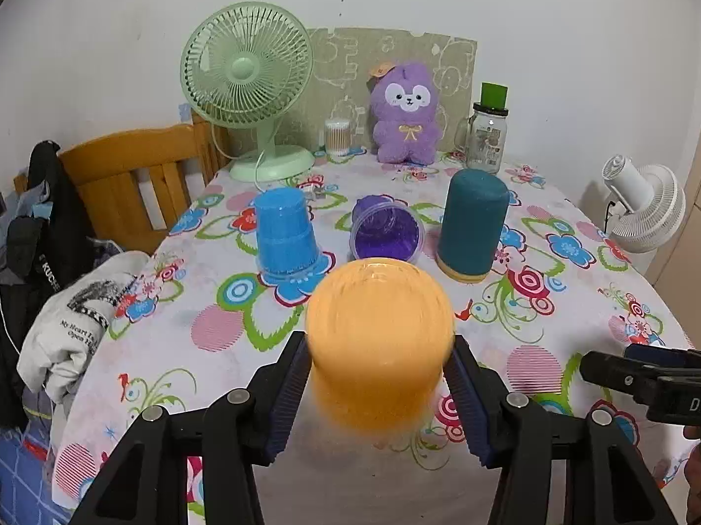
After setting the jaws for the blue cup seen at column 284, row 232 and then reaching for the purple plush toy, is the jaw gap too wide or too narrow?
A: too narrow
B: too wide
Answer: A
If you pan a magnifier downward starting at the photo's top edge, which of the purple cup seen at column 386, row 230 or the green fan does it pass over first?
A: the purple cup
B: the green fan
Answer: B
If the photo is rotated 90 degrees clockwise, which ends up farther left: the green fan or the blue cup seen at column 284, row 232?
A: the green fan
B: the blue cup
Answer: B
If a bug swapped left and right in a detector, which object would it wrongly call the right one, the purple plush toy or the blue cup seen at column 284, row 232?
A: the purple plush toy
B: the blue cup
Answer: B
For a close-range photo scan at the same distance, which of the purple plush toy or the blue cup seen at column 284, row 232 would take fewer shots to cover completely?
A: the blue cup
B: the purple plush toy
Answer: A
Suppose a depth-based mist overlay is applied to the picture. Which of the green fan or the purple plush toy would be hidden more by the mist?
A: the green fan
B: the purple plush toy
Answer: B
